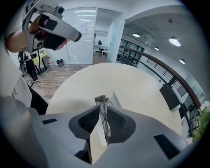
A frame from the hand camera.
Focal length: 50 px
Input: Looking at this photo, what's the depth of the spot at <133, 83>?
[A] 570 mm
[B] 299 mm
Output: B
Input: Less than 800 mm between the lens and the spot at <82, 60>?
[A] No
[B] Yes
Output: A
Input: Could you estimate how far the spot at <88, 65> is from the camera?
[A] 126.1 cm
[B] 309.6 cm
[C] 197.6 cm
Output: C
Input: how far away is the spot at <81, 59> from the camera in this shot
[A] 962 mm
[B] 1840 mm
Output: B
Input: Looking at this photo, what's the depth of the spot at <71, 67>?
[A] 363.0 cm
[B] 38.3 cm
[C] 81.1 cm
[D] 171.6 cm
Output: D
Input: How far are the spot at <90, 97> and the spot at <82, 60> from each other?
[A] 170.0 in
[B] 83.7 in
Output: B
